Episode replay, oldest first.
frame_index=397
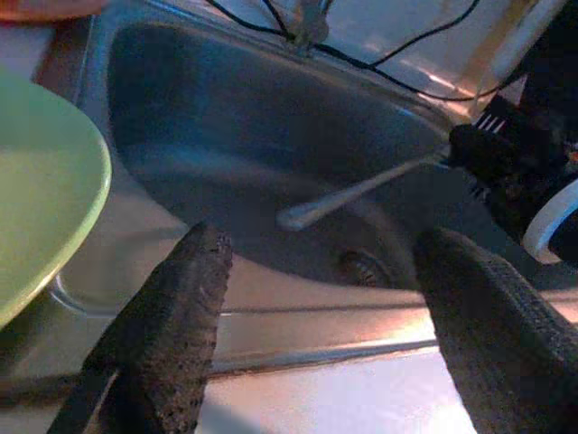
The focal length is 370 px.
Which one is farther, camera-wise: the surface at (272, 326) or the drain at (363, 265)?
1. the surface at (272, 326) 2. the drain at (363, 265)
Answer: 2. the drain at (363, 265)
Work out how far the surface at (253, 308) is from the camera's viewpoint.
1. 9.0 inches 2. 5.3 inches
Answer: 2. 5.3 inches
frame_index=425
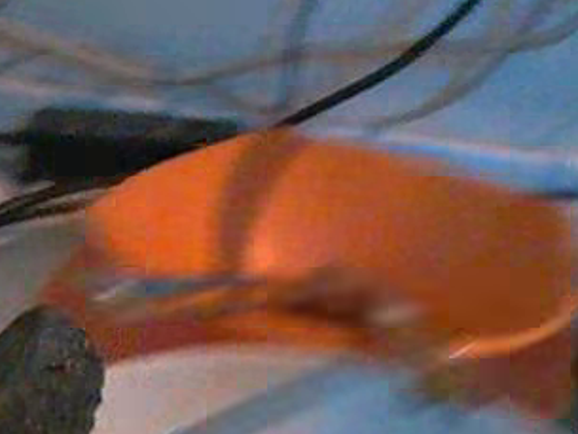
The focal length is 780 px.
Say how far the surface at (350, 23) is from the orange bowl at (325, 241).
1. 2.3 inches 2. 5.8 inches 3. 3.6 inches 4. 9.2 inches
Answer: 2. 5.8 inches
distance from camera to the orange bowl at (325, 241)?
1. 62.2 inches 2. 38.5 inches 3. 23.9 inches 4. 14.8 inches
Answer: 4. 14.8 inches
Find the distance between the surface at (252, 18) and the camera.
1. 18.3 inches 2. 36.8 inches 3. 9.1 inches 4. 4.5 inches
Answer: 1. 18.3 inches
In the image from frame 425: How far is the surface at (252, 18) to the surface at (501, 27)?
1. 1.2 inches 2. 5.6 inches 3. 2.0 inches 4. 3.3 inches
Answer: 2. 5.6 inches
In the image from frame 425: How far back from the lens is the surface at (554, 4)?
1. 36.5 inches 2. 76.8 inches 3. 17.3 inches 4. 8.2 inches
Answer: 3. 17.3 inches
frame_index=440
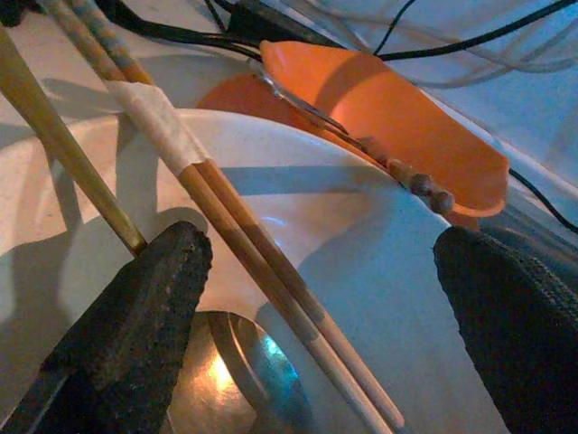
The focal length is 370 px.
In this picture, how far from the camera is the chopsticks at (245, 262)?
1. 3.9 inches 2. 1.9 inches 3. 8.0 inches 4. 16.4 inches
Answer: 1. 3.9 inches
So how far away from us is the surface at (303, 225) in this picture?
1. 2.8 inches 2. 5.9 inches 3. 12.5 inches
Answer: 2. 5.9 inches
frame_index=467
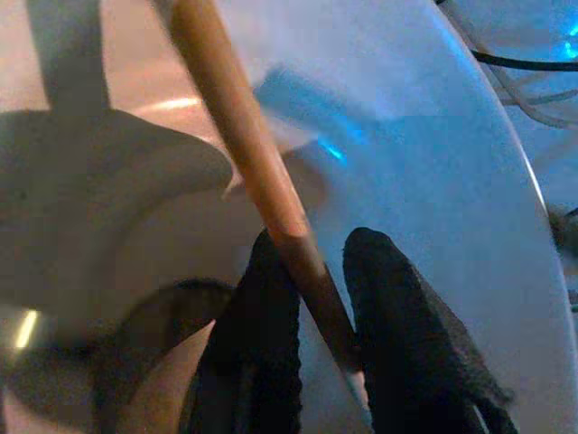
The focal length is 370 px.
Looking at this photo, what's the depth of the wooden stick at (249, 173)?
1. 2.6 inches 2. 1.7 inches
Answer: 1. 2.6 inches
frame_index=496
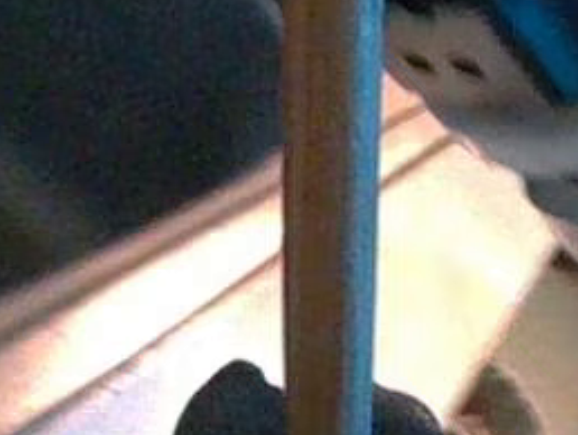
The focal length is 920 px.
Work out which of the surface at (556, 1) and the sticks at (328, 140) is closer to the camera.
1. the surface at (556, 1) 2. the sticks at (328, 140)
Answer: 2. the sticks at (328, 140)
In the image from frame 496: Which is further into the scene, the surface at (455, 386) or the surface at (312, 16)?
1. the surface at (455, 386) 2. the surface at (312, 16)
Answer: 1. the surface at (455, 386)
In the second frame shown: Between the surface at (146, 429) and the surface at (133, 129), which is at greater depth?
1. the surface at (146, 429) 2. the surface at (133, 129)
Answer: 2. the surface at (133, 129)
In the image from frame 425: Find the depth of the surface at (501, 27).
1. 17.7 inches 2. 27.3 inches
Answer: 1. 17.7 inches
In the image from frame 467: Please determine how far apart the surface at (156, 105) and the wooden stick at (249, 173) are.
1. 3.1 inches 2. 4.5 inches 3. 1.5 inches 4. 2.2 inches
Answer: 4. 2.2 inches
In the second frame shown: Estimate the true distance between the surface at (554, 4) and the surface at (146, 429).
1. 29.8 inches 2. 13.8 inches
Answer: 2. 13.8 inches
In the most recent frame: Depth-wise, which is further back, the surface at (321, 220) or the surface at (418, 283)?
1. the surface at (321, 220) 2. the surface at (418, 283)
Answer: 2. the surface at (418, 283)
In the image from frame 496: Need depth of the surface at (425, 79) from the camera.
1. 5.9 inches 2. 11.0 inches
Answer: 1. 5.9 inches
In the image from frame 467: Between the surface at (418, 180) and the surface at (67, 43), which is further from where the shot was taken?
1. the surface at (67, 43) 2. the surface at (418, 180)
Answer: 2. the surface at (418, 180)
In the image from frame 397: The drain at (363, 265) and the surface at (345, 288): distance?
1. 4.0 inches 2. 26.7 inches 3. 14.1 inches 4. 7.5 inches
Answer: 3. 14.1 inches
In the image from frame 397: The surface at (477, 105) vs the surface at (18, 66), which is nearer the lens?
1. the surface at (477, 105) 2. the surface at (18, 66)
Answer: 2. the surface at (18, 66)
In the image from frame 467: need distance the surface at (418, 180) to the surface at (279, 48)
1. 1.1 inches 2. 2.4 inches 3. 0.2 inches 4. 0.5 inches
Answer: 2. 2.4 inches
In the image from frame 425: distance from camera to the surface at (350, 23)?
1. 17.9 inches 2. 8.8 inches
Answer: 1. 17.9 inches
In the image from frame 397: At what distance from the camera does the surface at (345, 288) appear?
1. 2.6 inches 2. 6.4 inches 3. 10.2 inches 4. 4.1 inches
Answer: 2. 6.4 inches
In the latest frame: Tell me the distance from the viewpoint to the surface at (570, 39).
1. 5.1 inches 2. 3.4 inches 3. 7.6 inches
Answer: 1. 5.1 inches
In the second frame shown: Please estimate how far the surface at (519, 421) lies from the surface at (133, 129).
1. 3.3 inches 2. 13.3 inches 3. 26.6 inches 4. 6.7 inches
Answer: 2. 13.3 inches
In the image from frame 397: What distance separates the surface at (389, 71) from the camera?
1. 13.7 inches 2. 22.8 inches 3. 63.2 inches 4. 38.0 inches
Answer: 2. 22.8 inches
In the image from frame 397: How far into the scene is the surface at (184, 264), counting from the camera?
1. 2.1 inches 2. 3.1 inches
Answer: 2. 3.1 inches
